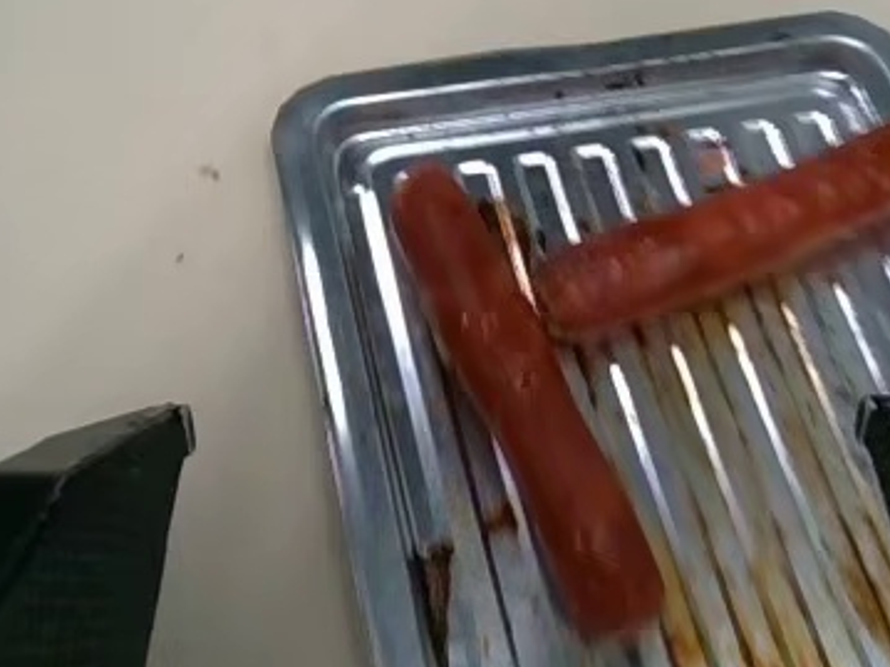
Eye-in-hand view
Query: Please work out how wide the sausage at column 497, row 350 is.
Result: 1.4 cm
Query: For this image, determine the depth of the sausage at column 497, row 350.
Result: 15.8 cm
